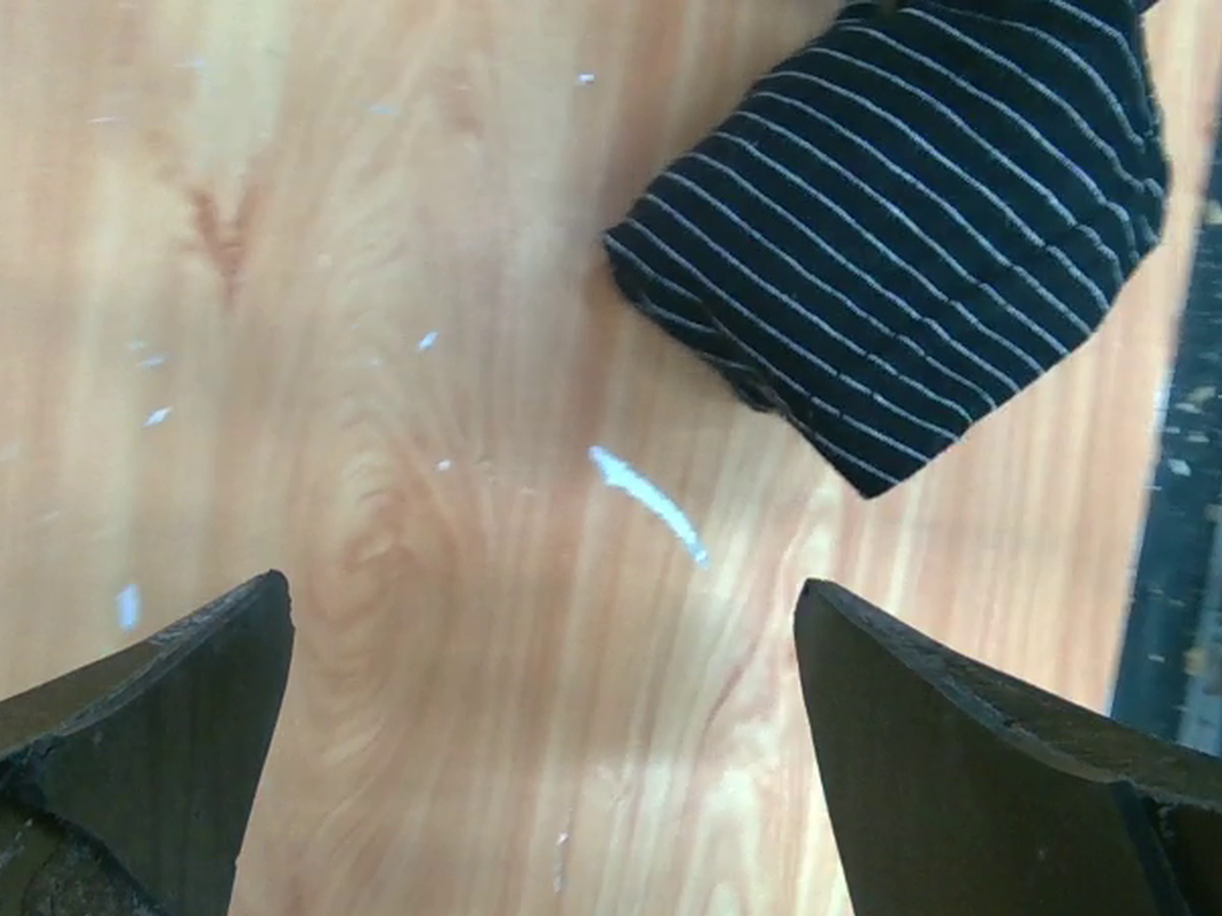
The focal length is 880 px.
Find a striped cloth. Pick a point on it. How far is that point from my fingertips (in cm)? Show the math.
Where the fingertips would meet: at (544, 597), depth ≈ 14.9 cm
Striped cloth: at (892, 238), depth ≈ 13.4 cm
Ahead = object depth − fingertip depth = 13.4 − 14.9 = -1.5 cm
Right of the fingertips ≈ 5.4 cm
Down from the fingertips ≈ -5.7 cm
Straight-line distance = √(ahead² + right² + down²) = √((-1.5)² + 5.4² + (-5.7)²) = 8.0 cm
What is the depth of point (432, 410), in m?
0.176
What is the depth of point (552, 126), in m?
0.175
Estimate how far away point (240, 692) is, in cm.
12.3
